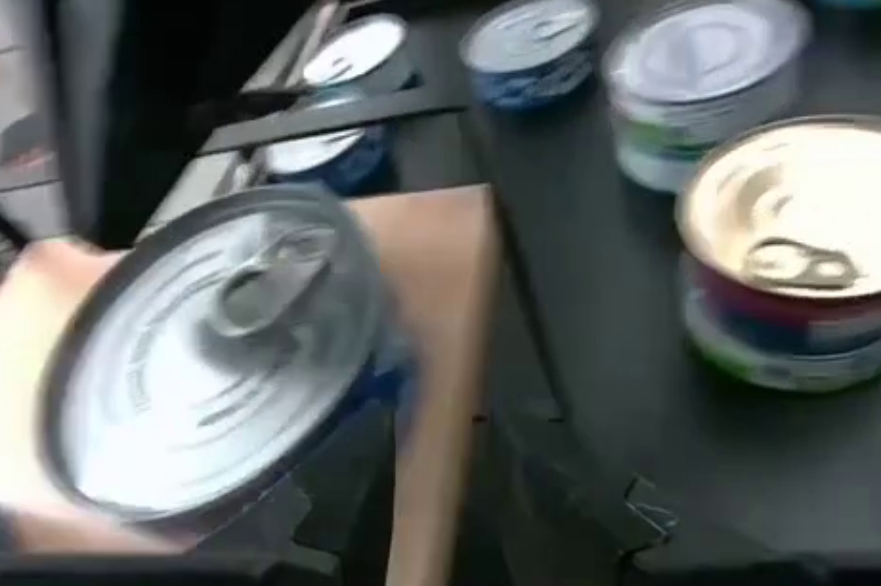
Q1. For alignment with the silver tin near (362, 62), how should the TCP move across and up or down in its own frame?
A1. Left: 0.030 m, up: 0.077 m.

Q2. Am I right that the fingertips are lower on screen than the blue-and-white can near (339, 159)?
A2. Yes.

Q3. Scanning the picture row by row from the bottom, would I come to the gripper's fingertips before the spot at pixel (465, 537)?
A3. No.

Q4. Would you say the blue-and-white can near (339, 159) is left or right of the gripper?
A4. Left.

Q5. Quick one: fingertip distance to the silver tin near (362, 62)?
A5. 0.418 m.

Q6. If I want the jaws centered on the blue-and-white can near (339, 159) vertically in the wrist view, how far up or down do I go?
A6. Up: 0.013 m.

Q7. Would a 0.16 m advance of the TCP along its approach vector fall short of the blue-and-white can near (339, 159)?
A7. Yes.

